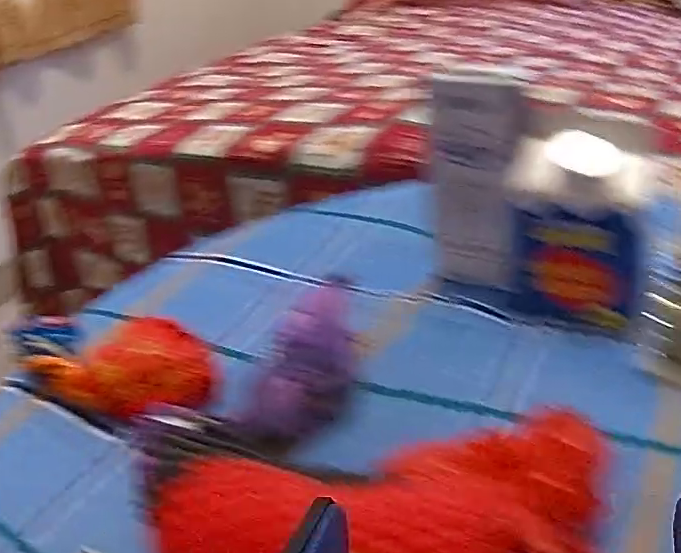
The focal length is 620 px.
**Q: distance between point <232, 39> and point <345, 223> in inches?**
97.8

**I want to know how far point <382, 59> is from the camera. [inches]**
44.5

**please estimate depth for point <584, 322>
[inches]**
12.6

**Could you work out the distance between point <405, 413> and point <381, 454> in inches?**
1.1

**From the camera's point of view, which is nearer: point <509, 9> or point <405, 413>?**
point <405, 413>

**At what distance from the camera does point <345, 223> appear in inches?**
17.7

